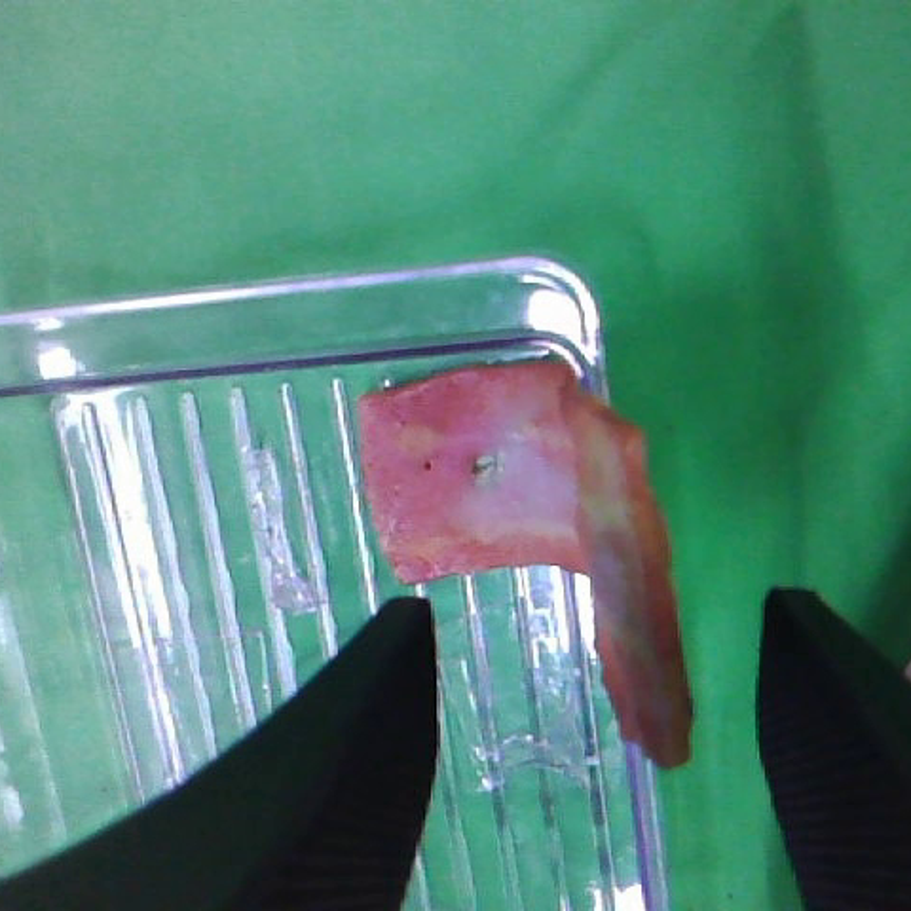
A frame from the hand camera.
the tray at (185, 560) along-axis distance ahead of gripper = 0.083 metres
end effector lateral offset to the tray = left by 0.089 metres
